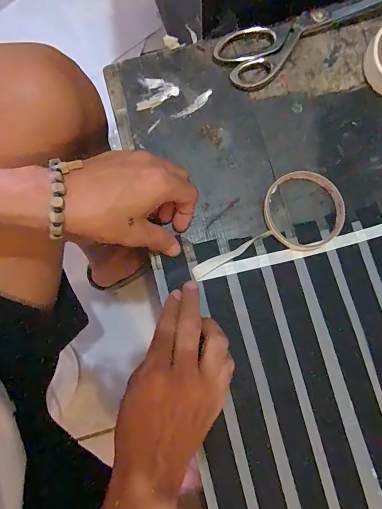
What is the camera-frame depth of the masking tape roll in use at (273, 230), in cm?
35.1
